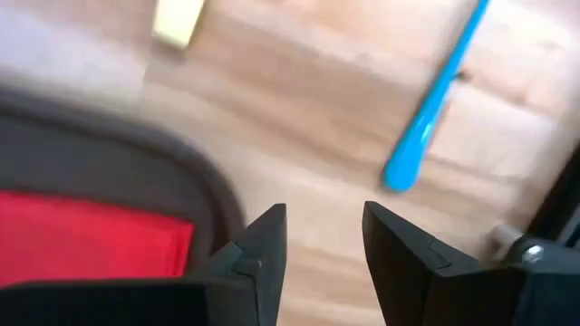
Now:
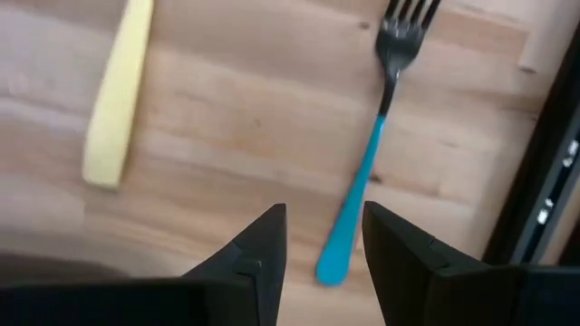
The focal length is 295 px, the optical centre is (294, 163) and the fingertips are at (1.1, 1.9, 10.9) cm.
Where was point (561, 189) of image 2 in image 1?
out of view
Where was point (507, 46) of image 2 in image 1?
out of view
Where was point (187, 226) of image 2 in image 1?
[255, 109]
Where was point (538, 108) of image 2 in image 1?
out of view
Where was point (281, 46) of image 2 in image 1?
out of view
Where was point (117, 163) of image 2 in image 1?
[190, 27]
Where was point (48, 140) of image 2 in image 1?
out of view
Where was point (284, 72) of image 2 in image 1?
out of view
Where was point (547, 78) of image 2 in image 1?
out of view
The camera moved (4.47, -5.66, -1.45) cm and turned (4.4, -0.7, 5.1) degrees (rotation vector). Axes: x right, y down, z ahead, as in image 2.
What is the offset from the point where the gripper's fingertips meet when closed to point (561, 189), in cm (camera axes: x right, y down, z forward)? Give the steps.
Match in image 1: out of view, so can't triangulate
Estimated depth ≈ 18.5 cm
Right of the camera ≈ 17.0 cm
Down from the camera ≈ 1.7 cm
From the fingertips = (right, down, depth) - fingertips = (17.0, 1.7, 18.5) - (1.1, 1.9, 10.9) = (15.9, -0.2, 7.6) cm
Between the fingers? no
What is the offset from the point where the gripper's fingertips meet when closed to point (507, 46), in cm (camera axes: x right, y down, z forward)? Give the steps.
Match in image 1: out of view, so can't triangulate
Estimated depth ≈ 18.2 cm
Right of the camera ≈ 13.3 cm
Down from the camera ≈ -7.3 cm
From the fingertips = (right, down, depth) - fingertips = (13.3, -7.3, 18.2) - (1.1, 1.9, 10.9) = (12.2, -9.2, 7.3) cm
Between the fingers? no
